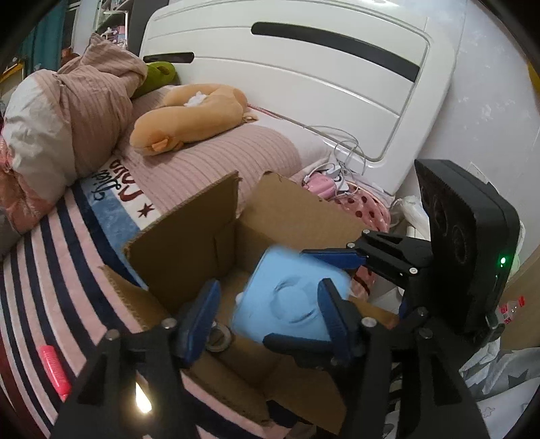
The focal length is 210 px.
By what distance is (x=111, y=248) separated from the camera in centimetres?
29.9

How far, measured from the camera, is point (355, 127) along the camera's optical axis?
1.576 feet

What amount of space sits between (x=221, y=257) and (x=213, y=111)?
1.135ft

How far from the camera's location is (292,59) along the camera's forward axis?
460 mm

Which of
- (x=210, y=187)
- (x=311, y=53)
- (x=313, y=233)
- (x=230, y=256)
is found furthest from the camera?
(x=311, y=53)

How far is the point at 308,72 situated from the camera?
0.462 meters

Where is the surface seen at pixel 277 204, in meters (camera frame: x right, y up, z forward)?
(0.009, 0.026, 0.226)

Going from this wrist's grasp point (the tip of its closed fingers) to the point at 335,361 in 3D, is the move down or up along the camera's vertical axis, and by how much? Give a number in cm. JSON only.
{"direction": "down", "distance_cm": 3.7}

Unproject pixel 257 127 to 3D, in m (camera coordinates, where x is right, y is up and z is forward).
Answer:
(-0.028, 0.235, 0.442)

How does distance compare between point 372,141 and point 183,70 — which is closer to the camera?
point 372,141

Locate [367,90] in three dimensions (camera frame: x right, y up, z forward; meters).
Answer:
(0.255, 0.361, 0.410)

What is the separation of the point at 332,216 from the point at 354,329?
146 millimetres

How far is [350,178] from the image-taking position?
1.772ft

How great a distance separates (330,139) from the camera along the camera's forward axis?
538mm

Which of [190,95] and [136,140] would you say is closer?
[136,140]

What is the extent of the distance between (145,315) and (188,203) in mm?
94

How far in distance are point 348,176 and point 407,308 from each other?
0.497 m

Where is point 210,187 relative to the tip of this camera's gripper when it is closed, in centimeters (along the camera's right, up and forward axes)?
(-5.2, 7.0, 4.5)

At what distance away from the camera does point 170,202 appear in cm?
33.8

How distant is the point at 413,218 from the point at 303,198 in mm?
487

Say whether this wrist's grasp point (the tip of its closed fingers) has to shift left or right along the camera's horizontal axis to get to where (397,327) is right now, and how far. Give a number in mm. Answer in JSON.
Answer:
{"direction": "right", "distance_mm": 77}

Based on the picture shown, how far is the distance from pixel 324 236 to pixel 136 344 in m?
0.191

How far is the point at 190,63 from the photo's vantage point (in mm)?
623

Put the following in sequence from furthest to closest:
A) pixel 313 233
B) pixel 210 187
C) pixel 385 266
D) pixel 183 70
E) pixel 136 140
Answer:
pixel 183 70
pixel 136 140
pixel 313 233
pixel 210 187
pixel 385 266

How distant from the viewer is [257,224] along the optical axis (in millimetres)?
238

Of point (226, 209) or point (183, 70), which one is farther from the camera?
point (183, 70)

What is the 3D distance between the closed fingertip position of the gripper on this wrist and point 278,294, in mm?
14
